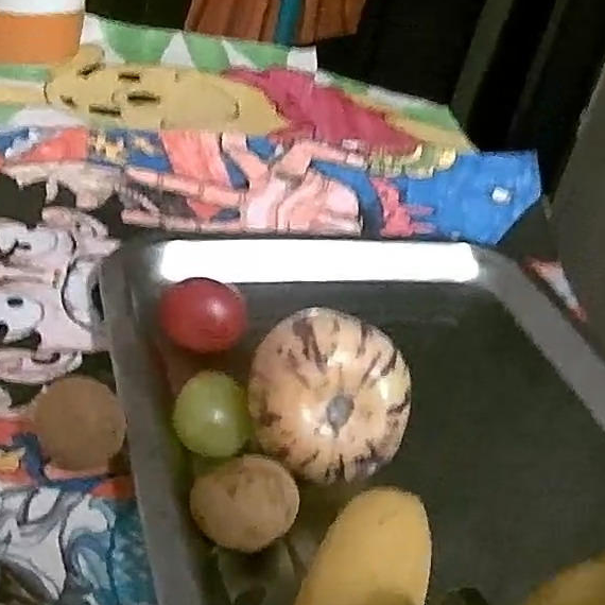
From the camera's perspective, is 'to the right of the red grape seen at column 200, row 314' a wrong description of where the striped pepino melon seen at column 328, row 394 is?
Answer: no
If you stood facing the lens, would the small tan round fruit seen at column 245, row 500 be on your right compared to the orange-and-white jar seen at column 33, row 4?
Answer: no
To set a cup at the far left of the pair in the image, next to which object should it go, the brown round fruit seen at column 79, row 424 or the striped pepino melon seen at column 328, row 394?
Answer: the brown round fruit
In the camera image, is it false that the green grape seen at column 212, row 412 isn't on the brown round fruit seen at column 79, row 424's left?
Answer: no
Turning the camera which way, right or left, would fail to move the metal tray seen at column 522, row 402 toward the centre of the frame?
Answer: left
